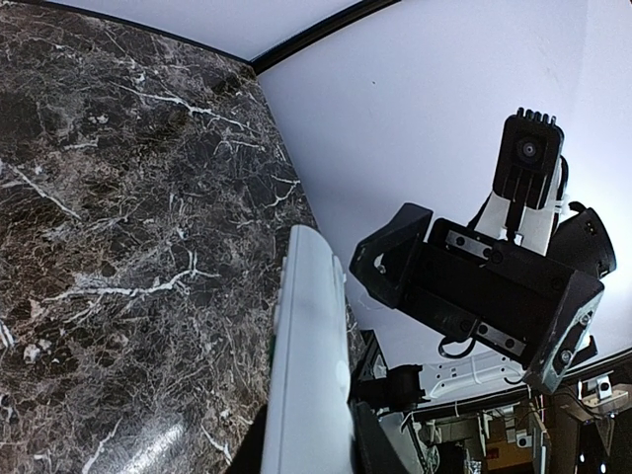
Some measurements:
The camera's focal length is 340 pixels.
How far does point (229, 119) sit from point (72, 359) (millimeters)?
About 458 millimeters, straight-line.

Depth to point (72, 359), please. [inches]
Close to 8.7 inches.

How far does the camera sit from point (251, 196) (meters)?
The depth is 0.545 meters.

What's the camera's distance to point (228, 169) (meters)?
Somewhere near 0.512 meters.

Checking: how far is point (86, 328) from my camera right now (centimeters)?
Roughly 24.5 centimeters.

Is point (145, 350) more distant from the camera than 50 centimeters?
no

